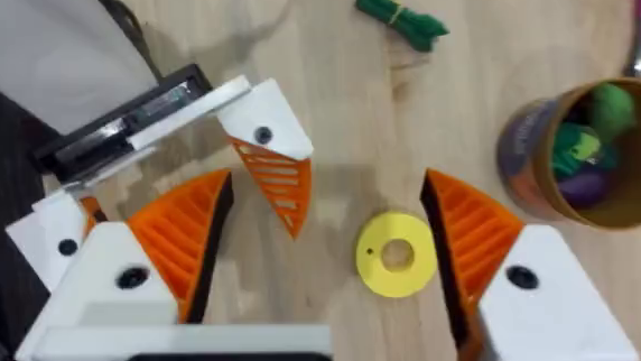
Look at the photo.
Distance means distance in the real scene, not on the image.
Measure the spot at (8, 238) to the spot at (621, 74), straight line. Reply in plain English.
It comes to 1.505 m.
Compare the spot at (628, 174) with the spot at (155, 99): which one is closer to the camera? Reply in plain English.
the spot at (155, 99)
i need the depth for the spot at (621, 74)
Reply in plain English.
Close to 0.469 m.
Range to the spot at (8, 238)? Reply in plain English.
I'd say 1.215 m.
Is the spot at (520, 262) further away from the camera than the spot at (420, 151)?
no
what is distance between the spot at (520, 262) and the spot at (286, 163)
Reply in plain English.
That's roughly 0.159 m.
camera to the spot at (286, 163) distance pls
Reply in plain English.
The depth is 0.252 m.
